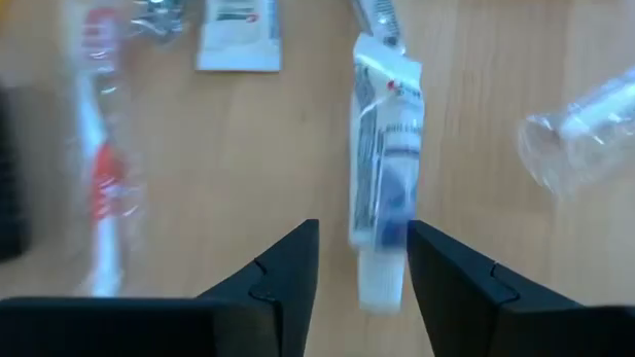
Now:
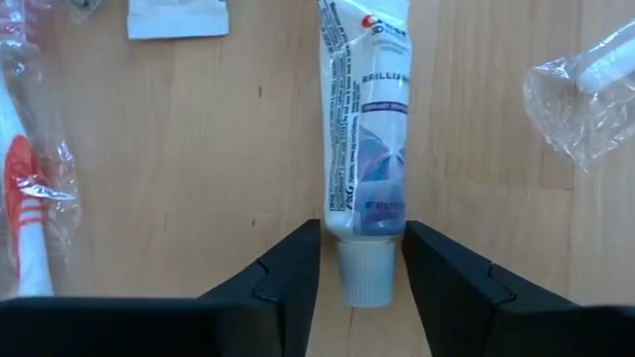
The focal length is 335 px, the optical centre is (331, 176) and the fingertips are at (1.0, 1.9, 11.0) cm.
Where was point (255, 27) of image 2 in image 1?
[302, 69]
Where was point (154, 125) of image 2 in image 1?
[214, 141]
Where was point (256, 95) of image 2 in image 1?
[300, 124]
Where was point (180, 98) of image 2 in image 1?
[237, 119]
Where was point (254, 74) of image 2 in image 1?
[299, 107]
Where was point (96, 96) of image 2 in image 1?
[167, 114]
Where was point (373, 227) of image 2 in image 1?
[390, 243]
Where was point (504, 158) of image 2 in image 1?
[498, 190]
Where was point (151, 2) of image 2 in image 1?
[220, 41]
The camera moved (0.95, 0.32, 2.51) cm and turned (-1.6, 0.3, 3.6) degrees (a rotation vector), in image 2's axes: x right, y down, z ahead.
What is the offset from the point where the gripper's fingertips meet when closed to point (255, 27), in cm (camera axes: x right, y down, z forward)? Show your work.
Same point in image 1: (302, 69)
Lens distortion: small
Corrected for the turn = (302, 69) rotated by (1.6, -0.3, -3.6) degrees = (293, 61)
Shift in x = 293 - 255 = 38 px
Pixels from centre = 293 - 331 = -38 px
Depth = (focal length * move right - pixels from centre * move ahead) / shift = (335 * 0.95 - (-38) * 2.51) / 38 = (318.25 - (-95.38)) / 38 = 413.63 / 38 = 10.9 cm
Right of the camera = (x - centre x) * depth / focal length = (255 - 331) * 10.9 / 335 = -2.5 cm
Down from the camera = (y - centre y) * depth / focal length = (27 - 176) * 10.9 / 335 = -4.8 cm
Offset = (right, down, depth) - fingertips = (-2.5, -4.8, 10.9) - (1.0, 1.9, 11.0) = (-3.5, -6.7, -0.1) cm
If I closed now, would that point be between the fingertips? no
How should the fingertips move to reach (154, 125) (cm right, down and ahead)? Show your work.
Same point in image 1: (214, 141)
Lens distortion: small
Corrected for the turn = (214, 141) rotated by (1.6, -0.3, -3.6) degrees = (209, 139)
Shift in x = 209 - 154 = 55 px
Pixels from centre = 209 - 331 = -122 px
Depth = (focal length * move right - pixels from centre * move ahead) / shift = (335 * 0.95 - (-122) * 2.51) / 55 = (318.25 - (-306.22)) / 55 = 624.47 / 55 = 11.4 cm
Right of the camera = (x - centre x) * depth / focal length = (154 - 331) * 11.4 / 335 = -6.0 cm
Down from the camera = (y - centre y) * depth / focal length = (125 - 176) * 11.4 / 335 = -1.7 cm
Offset = (right, down, depth) - fingertips = (-6.0, -1.7, 11.4) - (1.0, 1.9, 11.0) = (-7.0, -3.6, 0.4) cm
If I closed now, would that point be between the fingertips? no
